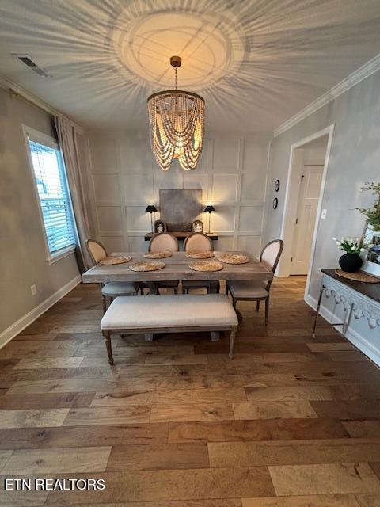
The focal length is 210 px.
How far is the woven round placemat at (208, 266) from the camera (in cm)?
210.0
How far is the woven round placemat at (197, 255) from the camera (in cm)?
251.2
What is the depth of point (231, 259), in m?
2.354
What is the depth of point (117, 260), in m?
2.352
